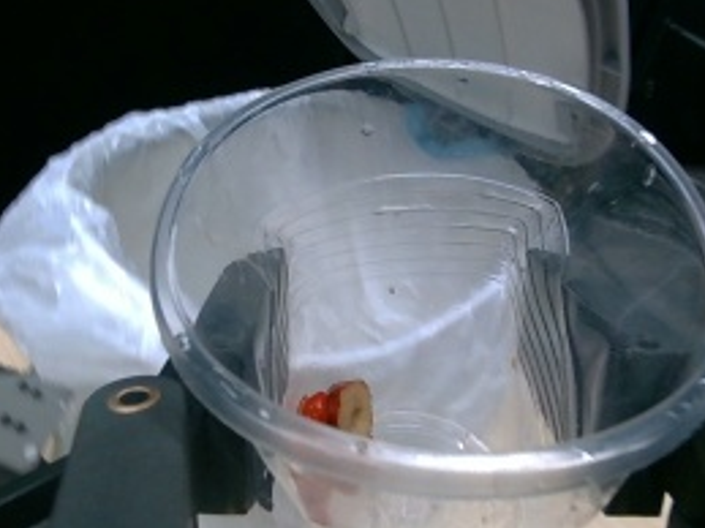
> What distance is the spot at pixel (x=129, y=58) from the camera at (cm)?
108.5 cm
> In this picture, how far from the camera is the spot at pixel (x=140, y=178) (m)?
0.292 m
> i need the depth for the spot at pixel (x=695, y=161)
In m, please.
1.979 m
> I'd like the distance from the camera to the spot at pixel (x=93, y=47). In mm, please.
1042 mm
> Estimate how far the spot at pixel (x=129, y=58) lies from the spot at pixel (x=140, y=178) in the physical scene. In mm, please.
915 mm
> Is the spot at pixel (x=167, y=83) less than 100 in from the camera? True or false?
true
